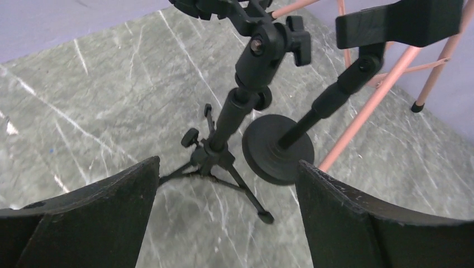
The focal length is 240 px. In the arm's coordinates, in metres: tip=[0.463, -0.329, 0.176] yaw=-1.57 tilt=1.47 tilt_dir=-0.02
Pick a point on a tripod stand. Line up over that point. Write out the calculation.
Tripod stand: pixel (246, 94)
Where the gripper would land: (192, 222)
Error right in the image ≈ 0.006 m
Error up in the image ≈ 0.040 m
Image right, in the arm's axes = (cos(yaw), sin(yaw)) = (cos(-1.57), sin(-1.57)) = (0.001, -1.000)
Image up, in the arm's axes = (-sin(yaw), cos(yaw)) = (1.000, 0.001)
Move = error right × image right + error up × image up = 0.006 × (0.001, -1.000) + 0.040 × (1.000, 0.001) = (0.040, -0.006) m
New position = tip + move = (0.463, -0.329) + (0.040, -0.006) = (0.503, -0.335) m
Distance to move = √(0.040² + (-0.006)²) = 0.040 m
Already lined up (within 0.02 m)? 0.040 ≥ 0.02, so no
